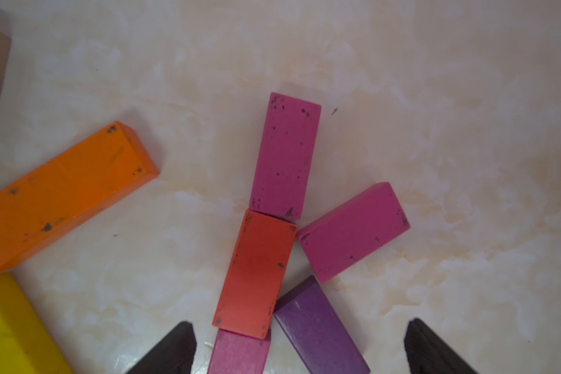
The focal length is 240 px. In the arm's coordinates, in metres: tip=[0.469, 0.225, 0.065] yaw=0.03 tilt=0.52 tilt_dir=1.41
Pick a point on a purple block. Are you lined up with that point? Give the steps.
Purple block: at (307, 318)
Spot straight below the gripper: (289, 299)
Error right in the picture ~ 0.010 m
Error up in the picture ~ -0.010 m
Picture right, in the arm's axes = (cos(yaw), sin(yaw)) = (cos(0.03), sin(0.03)) = (1.000, 0.030)
Picture up, in the arm's axes = (-sin(yaw), cos(yaw)) = (-0.030, 1.000)
Move = error right * picture right + error up * picture up = 0.010 * (1.000, 0.030) + (-0.010) * (-0.030, 1.000) = (0.010, -0.010) m
Goal = tip + move = (0.469, 0.225) + (0.010, -0.010) = (0.479, 0.215) m
Distance to move = sqrt(0.010**2 + (-0.010)**2) = 0.014 m
Lined up (within 0.02 m)? 0.014 < 0.02, so yes
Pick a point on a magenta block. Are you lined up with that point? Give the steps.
Magenta block: at (293, 115)
Spot straight below the gripper: (289, 299)
Error right in the picture ~ 0.000 m
Error up in the picture ~ 0.094 m
Picture right, in the arm's axes = (cos(yaw), sin(yaw)) = (cos(0.03), sin(0.03)) = (1.000, 0.030)
Picture up, in the arm's axes = (-sin(yaw), cos(yaw)) = (-0.030, 1.000)
Move = error right * picture right + error up * picture up = 0.000 * (1.000, 0.030) + 0.094 * (-0.030, 1.000) = (-0.003, 0.094) m
Goal = tip + move = (0.469, 0.225) + (-0.003, 0.094) = (0.466, 0.319) m
Distance to move = sqrt((-0.003)**2 + 0.094**2) = 0.094 m
Lined up (within 0.02 m)? 0.094 >= 0.02, so no
